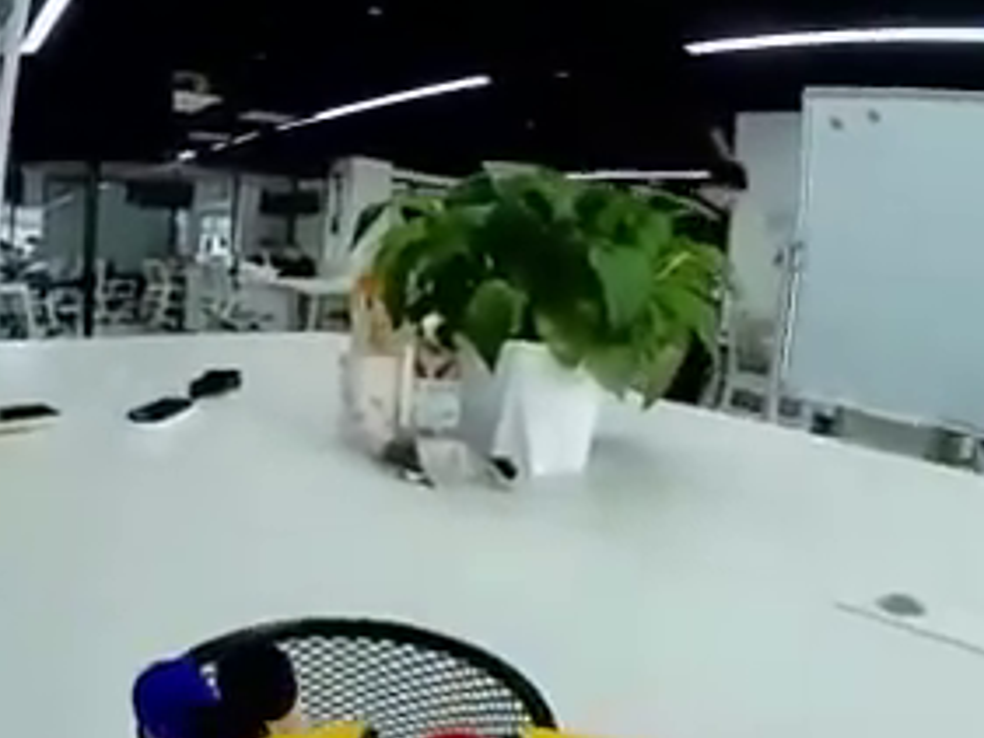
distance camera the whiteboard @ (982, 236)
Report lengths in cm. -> around 95.9 centimeters
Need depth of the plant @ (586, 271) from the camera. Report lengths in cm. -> around 62.0 centimeters
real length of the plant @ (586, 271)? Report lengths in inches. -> around 13.6 inches
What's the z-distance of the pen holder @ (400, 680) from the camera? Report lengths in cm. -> around 18.2 centimeters
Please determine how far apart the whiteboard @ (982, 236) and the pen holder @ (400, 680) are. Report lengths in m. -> around 1.294 meters
